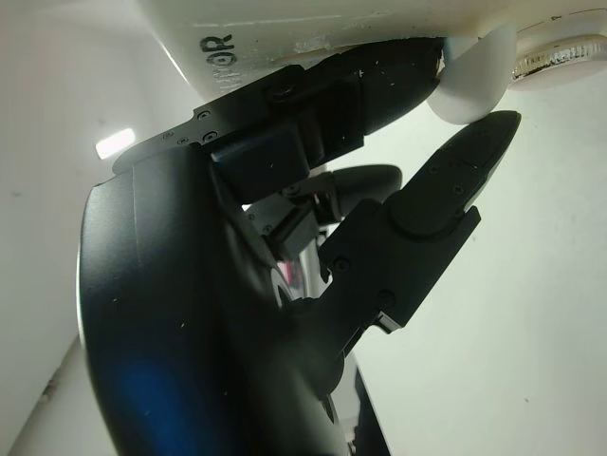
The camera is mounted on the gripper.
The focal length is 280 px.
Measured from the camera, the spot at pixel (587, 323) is 131 millimetres away.
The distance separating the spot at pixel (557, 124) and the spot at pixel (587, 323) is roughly 95 millimetres.
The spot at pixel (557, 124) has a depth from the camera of 122 millimetres.
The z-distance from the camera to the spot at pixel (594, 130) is 109 millimetres.
